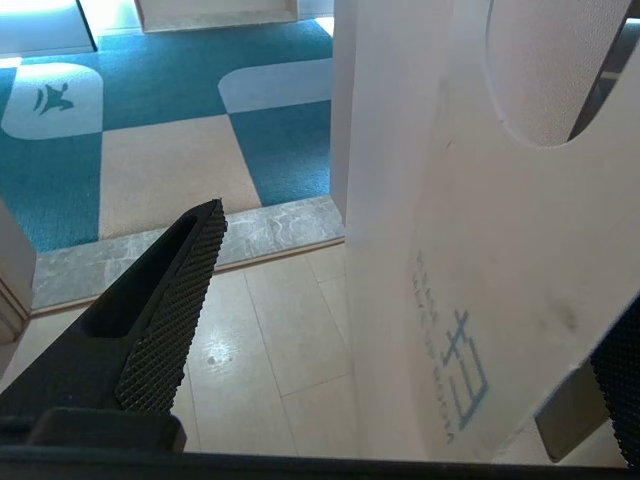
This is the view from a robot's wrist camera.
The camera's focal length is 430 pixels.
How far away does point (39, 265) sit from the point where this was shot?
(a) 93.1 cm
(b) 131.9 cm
b

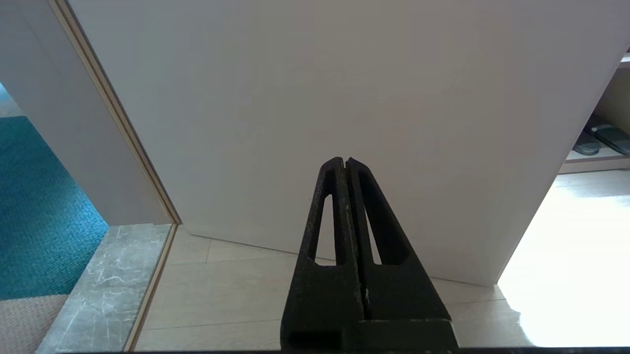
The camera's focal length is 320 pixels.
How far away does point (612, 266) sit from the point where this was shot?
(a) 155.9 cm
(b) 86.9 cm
b

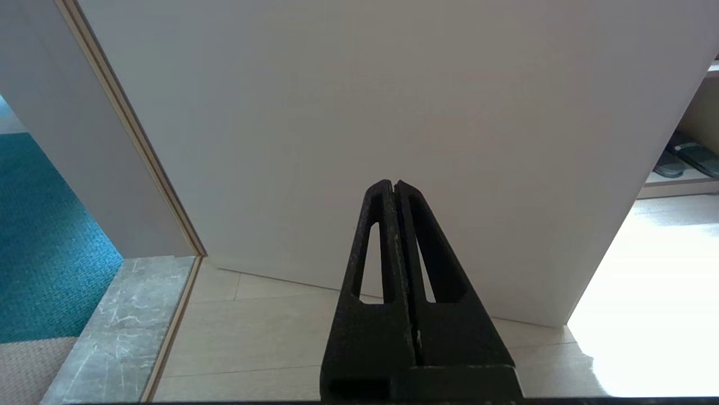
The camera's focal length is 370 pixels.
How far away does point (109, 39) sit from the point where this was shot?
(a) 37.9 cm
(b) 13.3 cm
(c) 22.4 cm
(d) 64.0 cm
d

